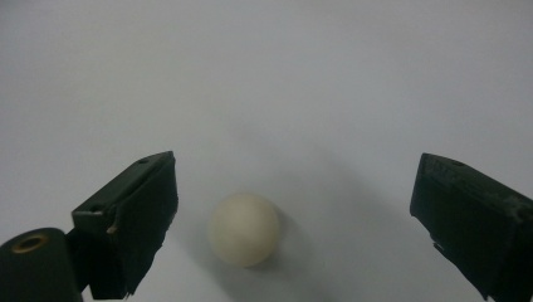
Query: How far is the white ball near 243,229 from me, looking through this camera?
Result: 14.3cm
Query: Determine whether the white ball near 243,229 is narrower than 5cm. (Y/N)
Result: Y
